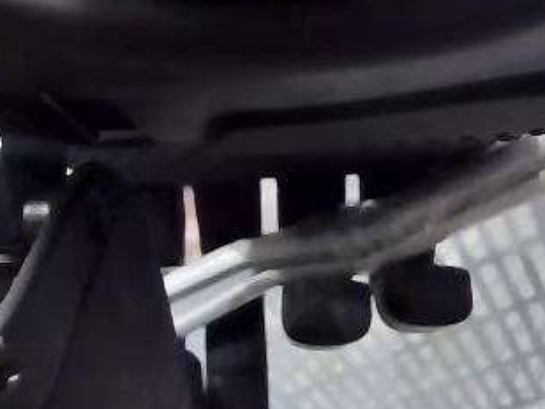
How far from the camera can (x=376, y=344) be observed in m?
0.401

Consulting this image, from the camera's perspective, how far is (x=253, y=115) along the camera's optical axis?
0.058 metres

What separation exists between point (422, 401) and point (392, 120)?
0.372 metres

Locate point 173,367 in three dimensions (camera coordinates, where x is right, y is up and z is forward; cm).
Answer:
(-1.5, -2.5, 7.9)

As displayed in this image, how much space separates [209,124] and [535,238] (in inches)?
13.02

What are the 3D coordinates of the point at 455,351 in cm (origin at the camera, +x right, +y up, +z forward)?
(12.3, -10.0, 37.1)

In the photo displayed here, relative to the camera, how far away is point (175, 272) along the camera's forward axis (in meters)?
0.109

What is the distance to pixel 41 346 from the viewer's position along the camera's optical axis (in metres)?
0.050

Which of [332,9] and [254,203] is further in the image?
[254,203]

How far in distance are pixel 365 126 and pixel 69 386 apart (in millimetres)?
44

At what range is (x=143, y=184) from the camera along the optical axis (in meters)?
0.083

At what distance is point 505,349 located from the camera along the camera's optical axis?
364 mm

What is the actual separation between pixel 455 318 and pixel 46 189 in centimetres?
9.7

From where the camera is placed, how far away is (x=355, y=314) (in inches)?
4.92

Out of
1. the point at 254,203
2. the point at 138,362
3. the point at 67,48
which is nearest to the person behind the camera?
the point at 67,48

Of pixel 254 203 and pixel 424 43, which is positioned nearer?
pixel 424 43

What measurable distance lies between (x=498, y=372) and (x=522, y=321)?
0.135ft

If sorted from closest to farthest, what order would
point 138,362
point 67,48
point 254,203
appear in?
point 67,48
point 138,362
point 254,203

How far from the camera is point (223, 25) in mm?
49

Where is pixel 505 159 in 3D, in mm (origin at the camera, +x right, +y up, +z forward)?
(43, 8, 105)

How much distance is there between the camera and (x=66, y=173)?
6.3cm

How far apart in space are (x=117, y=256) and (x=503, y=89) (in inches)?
1.85
